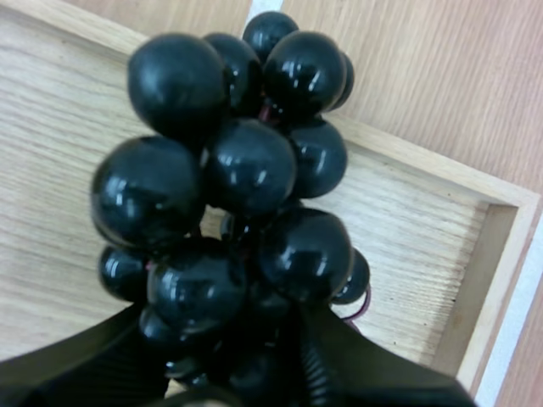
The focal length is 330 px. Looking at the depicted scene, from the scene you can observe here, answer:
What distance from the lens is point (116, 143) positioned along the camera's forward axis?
4.93 inches

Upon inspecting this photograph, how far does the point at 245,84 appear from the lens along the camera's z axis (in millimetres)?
97

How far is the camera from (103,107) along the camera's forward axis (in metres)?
0.123

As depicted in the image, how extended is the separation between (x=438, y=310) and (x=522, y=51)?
0.414 ft

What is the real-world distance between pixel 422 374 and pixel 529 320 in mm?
147

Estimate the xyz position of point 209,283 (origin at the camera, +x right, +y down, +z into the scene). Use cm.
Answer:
(-1.6, 1.9, 8.3)

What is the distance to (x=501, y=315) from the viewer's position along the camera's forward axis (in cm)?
16.4

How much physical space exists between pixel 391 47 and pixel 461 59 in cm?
3.4

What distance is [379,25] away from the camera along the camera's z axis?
0.466 ft

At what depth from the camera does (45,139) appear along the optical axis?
0.401ft

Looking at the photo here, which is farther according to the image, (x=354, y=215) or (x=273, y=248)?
(x=354, y=215)

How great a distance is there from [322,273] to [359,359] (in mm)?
25

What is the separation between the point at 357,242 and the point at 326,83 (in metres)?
0.073

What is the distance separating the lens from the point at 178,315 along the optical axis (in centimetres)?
8.2

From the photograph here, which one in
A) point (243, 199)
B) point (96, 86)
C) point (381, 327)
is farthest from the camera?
point (381, 327)

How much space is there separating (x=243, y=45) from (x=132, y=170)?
5.4 centimetres

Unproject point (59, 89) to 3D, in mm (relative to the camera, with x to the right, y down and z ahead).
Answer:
(-79, -44, 121)

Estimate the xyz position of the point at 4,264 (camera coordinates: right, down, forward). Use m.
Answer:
(-0.103, 0.022, 0.125)

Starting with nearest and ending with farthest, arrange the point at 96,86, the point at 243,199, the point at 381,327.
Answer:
the point at 243,199 → the point at 96,86 → the point at 381,327

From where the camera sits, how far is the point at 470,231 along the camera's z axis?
147mm

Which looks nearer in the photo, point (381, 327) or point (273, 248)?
point (273, 248)

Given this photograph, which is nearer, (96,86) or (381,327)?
(96,86)

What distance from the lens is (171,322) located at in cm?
8.4
